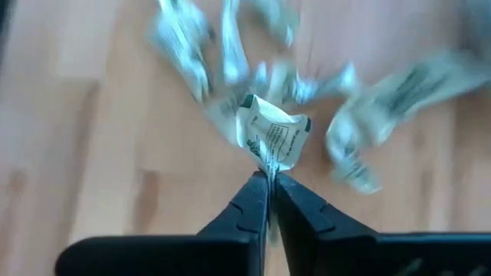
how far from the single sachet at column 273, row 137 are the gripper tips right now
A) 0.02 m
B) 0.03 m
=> A
